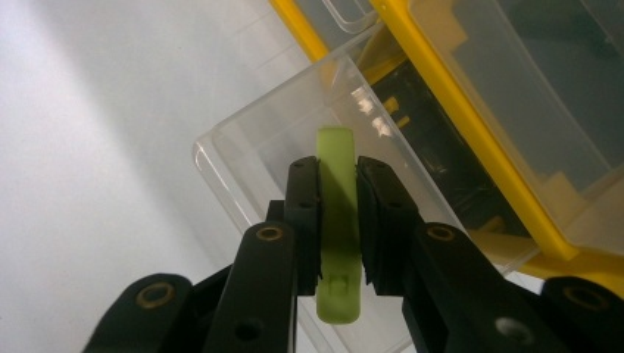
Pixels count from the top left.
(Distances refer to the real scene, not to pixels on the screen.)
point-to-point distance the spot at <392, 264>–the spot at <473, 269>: 22 mm
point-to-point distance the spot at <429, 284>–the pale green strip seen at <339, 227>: 35 mm
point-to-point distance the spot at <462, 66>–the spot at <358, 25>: 50 mm
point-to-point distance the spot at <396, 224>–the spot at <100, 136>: 227 mm
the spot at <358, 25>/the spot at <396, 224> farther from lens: the spot at <358, 25>
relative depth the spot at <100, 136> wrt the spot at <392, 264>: 145 mm
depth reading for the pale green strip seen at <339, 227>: 94 mm
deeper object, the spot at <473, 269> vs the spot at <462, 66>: the spot at <462, 66>
